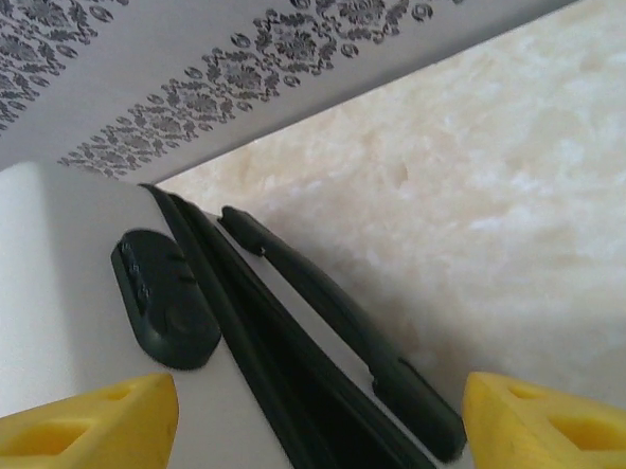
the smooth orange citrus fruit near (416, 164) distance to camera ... Not in frame
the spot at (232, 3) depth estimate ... 28 cm
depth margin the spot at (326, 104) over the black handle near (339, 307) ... 14 cm
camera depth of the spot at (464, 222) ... 26 cm
